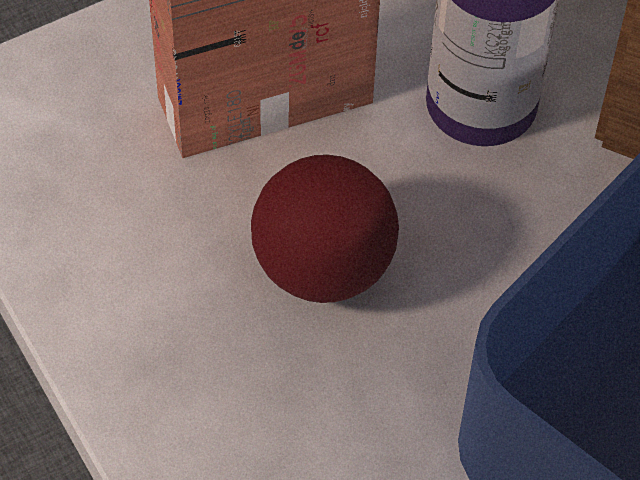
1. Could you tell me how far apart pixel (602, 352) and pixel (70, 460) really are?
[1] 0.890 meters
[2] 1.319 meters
[1] 0.890 meters
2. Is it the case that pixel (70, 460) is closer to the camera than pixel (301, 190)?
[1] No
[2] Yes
[1] No
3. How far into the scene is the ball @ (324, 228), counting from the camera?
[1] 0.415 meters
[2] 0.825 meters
[2] 0.825 meters
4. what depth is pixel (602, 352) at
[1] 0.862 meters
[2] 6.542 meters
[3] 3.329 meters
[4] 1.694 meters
[1] 0.862 meters
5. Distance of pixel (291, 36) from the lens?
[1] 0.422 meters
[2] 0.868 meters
[2] 0.868 meters
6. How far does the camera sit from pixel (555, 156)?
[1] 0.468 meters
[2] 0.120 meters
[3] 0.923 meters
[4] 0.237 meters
[3] 0.923 meters
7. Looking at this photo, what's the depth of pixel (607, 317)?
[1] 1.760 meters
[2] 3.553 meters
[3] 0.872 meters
[3] 0.872 meters
